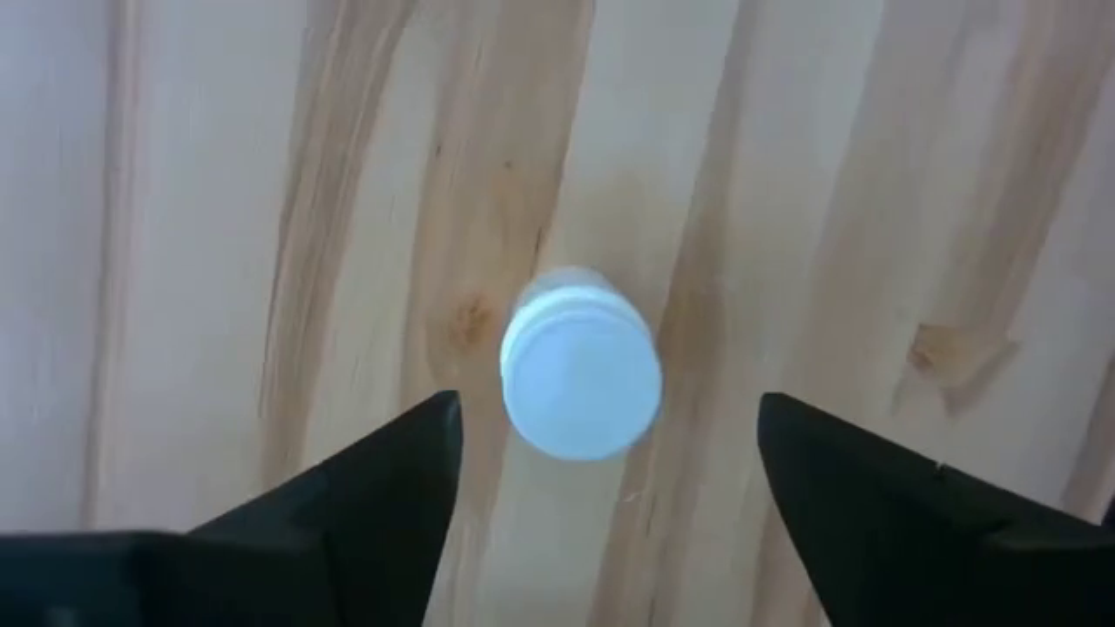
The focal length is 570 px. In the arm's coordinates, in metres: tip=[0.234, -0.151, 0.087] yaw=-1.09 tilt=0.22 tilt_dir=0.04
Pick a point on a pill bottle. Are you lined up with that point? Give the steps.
Pill bottle: pixel (581, 363)
Where the gripper would land: (606, 403)
Offset right in the image ~ -0.005 m
Offset up in the image ~ 0.009 m
Image right, in the arm's axes = (cos(yaw), sin(yaw)) = (cos(-1.09), sin(-1.09)) = (0.462, -0.887)
Image up, in the arm's axes = (-sin(yaw), cos(yaw)) = (0.887, 0.462)
Move = offset right * image right + offset up * image up = -0.005 * (0.462, -0.887) + 0.009 * (0.887, 0.462) = (0.006, 0.009) m
Target = tip + move = (0.234, -0.151) + (0.006, 0.009) = (0.240, -0.142) m
Length of the move = sqrt(0.006**2 + 0.009**2) = 0.011 m
Lined up (within 0.02 m)? 0.011 < 0.02, so yes
